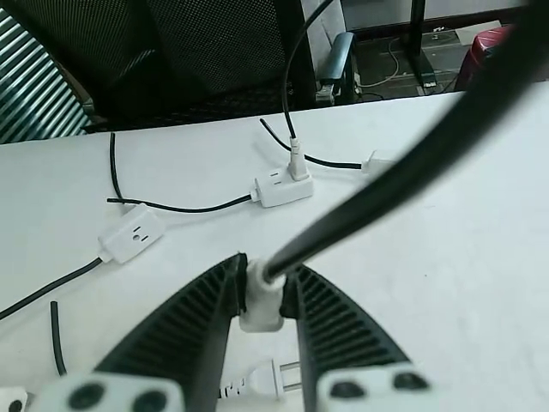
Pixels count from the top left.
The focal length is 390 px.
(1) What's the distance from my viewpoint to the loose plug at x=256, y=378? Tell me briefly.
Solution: Measured from the camera, the loose plug at x=256, y=378 is 0.246 m away.
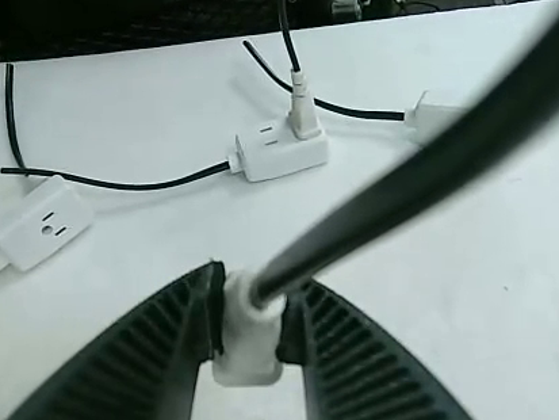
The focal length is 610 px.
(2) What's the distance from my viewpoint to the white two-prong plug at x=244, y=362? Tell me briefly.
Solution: Measured from the camera, the white two-prong plug at x=244, y=362 is 0.127 m away.
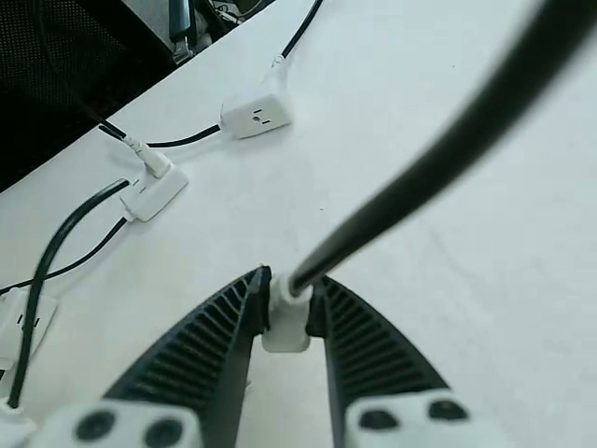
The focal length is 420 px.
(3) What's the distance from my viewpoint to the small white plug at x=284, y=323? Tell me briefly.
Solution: Measured from the camera, the small white plug at x=284, y=323 is 0.125 m away.
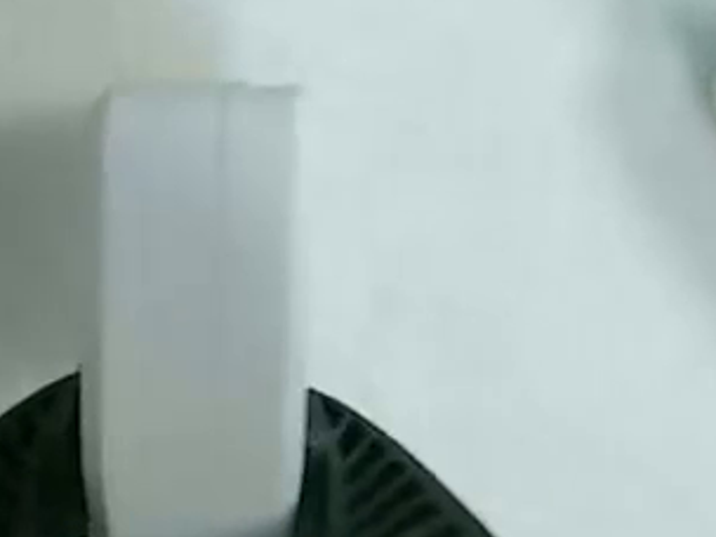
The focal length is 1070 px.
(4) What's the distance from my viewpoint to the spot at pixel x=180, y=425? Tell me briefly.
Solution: Measured from the camera, the spot at pixel x=180, y=425 is 0.109 m away.
